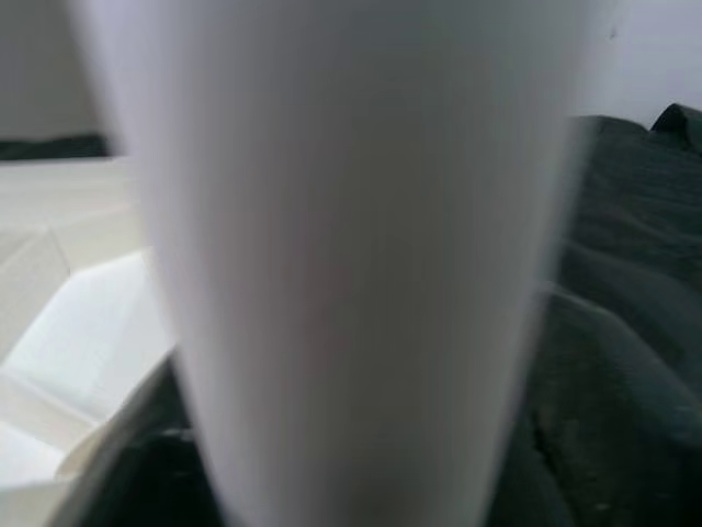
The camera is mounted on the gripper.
Can you tell how far point x=406, y=305 is from the camera?
A) 5.3 cm B) 8.4 cm
A) 5.3 cm
More than 4 cm between the camera and point x=237, y=287?
A) Yes B) No
A) Yes
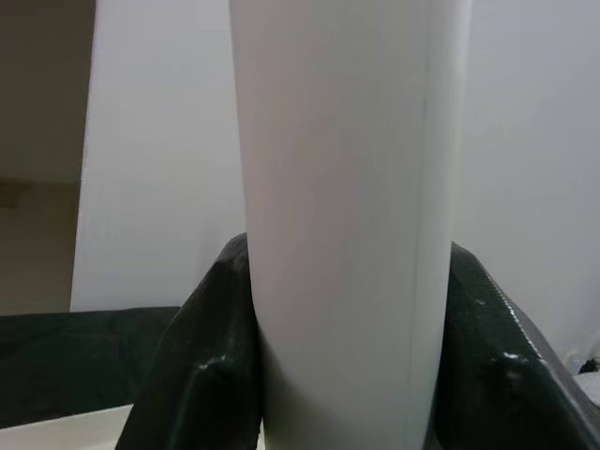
Can you tell how far point x=372, y=428 is from the camera?
A) 3.6 cm B) 5.9 cm
B) 5.9 cm
More than 10 cm between the camera and point x=265, y=326?
A) No B) Yes
A) No
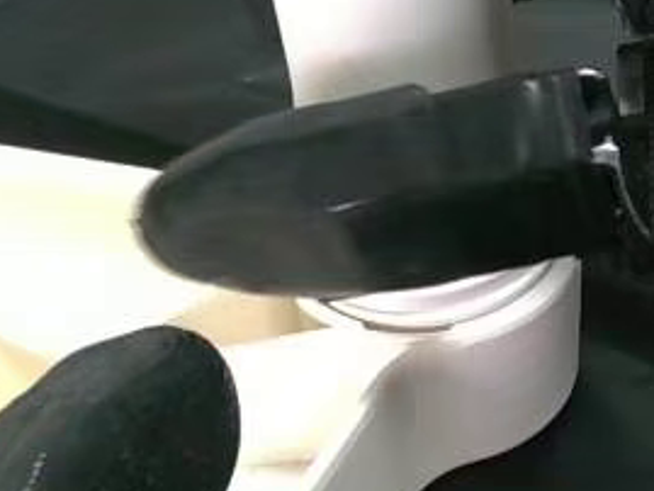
Can you tell how far point x=550, y=424 is from the camera?
A) 39.8 cm B) 19.7 cm
B) 19.7 cm
More than 7.1 cm between the camera and point x=502, y=319?
A) No B) Yes
B) Yes
